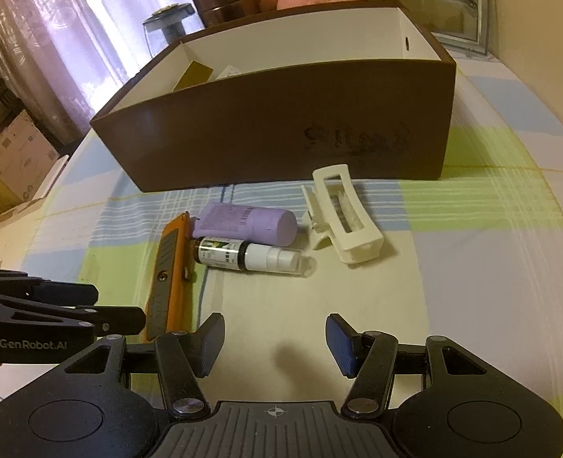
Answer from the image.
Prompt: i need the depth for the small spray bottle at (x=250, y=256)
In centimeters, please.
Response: About 23 cm.

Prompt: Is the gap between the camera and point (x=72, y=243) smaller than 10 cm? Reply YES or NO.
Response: NO.

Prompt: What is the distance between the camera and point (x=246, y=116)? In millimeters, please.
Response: About 232 mm.

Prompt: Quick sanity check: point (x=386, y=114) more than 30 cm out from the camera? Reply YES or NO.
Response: NO.

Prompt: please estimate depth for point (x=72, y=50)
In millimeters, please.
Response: About 1153 mm.

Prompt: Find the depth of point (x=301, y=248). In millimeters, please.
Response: About 241 mm.

